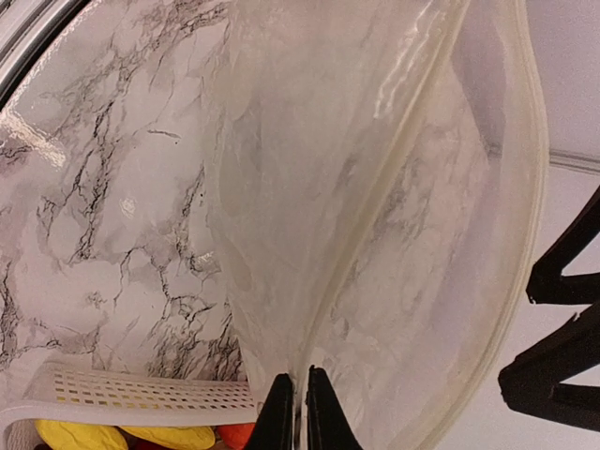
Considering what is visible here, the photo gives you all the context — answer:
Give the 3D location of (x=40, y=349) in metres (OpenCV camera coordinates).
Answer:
(-0.218, 0.109, 0.206)

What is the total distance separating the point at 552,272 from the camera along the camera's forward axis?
10.1 cm

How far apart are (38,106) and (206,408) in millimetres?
262

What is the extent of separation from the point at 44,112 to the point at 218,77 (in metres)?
0.146

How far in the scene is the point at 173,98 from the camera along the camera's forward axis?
0.781ft

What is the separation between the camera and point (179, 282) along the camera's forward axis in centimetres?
27.8

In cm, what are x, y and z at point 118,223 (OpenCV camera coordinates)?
(-14.0, 0.1, 23.4)

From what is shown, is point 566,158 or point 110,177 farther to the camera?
point 566,158

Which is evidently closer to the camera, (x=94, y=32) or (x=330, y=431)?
(x=330, y=431)

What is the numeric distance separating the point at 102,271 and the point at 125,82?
0.153m

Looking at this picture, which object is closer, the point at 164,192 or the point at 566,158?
the point at 164,192

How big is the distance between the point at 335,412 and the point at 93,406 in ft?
0.588

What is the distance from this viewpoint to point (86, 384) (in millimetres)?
196

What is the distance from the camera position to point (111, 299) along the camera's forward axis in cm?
24.1

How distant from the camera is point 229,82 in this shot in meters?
0.252

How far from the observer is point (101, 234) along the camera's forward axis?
0.745ft

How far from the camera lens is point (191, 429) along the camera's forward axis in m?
0.262

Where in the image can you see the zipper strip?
(394, 179)
